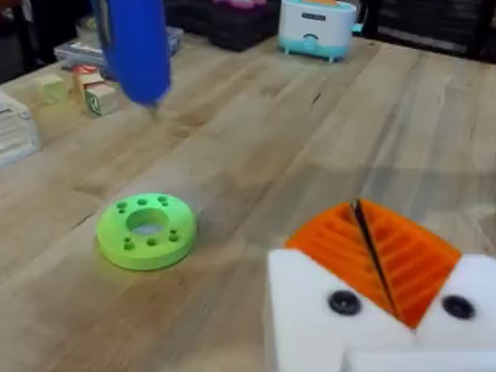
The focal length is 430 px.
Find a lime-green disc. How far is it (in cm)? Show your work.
Position in the image: (147, 225)
Edges: (97, 231), (196, 231)
Apparent span = 196 − 97 = 99 px
True span ≈ 8.6 cm
Depth = focal length × true span ÷ apparent span = 430 × 8.6 ÷ 99 = 37.4 cm
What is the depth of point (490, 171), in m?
0.536
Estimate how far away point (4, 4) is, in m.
1.329
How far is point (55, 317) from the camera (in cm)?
33.0
